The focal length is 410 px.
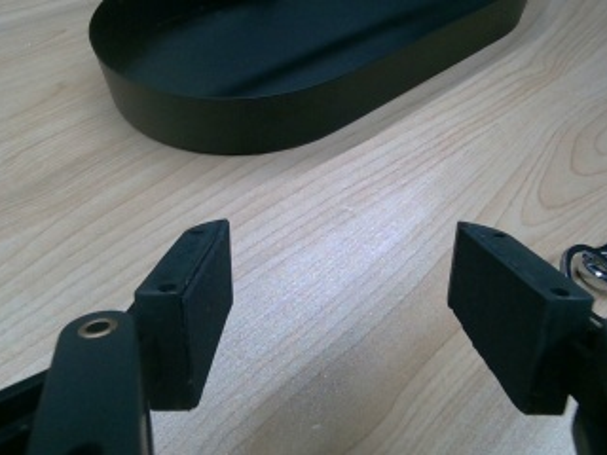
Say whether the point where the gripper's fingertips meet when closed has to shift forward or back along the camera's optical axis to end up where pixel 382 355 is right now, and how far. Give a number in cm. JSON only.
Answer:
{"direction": "forward", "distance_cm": 2.1}

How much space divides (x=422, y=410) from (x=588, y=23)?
28.6 centimetres

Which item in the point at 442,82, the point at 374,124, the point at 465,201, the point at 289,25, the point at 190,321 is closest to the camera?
the point at 190,321

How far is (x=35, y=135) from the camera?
0.650ft

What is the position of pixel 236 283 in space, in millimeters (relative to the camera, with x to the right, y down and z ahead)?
(-25, 20, 150)

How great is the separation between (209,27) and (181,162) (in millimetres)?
119

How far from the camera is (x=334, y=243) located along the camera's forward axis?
0.16m

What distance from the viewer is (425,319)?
142 mm

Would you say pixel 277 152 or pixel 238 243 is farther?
pixel 277 152

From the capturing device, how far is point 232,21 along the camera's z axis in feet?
0.86

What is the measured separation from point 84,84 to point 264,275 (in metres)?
0.16

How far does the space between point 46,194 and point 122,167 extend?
0.107ft

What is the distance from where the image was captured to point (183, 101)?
0.559ft

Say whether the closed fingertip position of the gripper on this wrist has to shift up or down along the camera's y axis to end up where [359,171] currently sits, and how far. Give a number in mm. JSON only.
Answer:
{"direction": "up", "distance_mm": 33}

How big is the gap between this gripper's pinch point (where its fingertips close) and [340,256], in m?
0.04

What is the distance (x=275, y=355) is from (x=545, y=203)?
129 mm

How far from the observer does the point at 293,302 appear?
14.6 cm

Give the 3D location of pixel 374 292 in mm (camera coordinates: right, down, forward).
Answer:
(26, 24, 148)

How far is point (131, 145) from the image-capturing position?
7.66 inches

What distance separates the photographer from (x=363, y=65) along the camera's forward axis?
186 millimetres

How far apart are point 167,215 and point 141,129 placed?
0.05 m

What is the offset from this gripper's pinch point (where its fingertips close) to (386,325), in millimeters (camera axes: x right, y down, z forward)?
(19, 26, 27)

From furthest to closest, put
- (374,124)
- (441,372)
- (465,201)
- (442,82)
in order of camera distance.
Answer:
(442,82), (374,124), (465,201), (441,372)

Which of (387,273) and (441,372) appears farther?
(387,273)

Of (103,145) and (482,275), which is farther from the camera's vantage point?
(103,145)

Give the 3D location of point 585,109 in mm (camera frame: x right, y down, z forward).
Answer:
(148, -62, 215)

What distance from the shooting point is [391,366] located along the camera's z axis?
0.433ft
